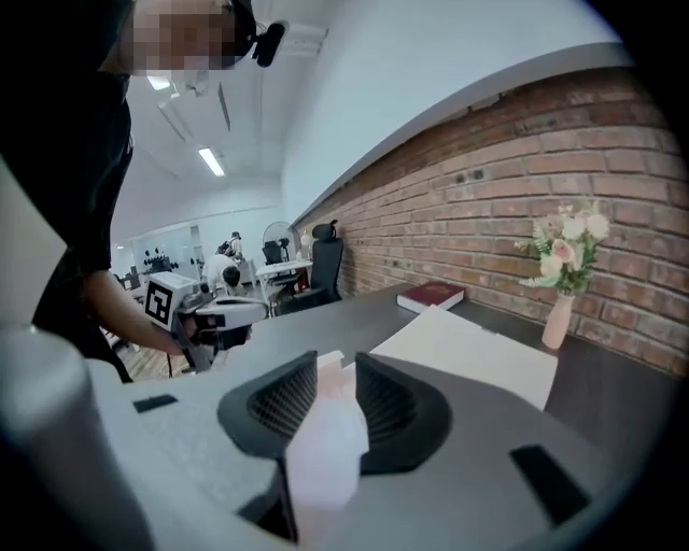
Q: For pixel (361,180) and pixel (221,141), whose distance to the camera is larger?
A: Pixel (221,141).
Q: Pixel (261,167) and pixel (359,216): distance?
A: 393 centimetres.
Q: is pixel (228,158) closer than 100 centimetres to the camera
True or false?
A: False.
